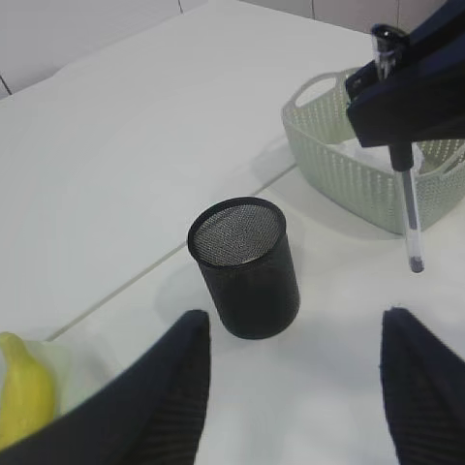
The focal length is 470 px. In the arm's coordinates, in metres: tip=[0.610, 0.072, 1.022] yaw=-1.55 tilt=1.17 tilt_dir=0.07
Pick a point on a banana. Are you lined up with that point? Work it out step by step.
Banana: pixel (28, 391)
Going straight down, the gripper lands: below the image
Gap right in the image ≈ -0.225 m
Gap up in the image ≈ 0.102 m
Image right, in the arm's axes = (cos(yaw), sin(yaw)) = (cos(-1.55), sin(-1.55)) = (0.021, -1.000)
Image up, in the arm's axes = (-sin(yaw), cos(yaw)) = (1.000, 0.021)
Move = gap right × image right + gap up × image up = -0.225 × (0.021, -1.000) + 0.102 × (1.000, 0.021) = (0.097, 0.227) m
Target = tip + move = (0.610, 0.072) + (0.097, 0.227) = (0.707, 0.299) m
Length of the move = √(0.097² + 0.227²) = 0.247 m
Lined up (within 0.02 m)? 0.247 ≥ 0.02, so no
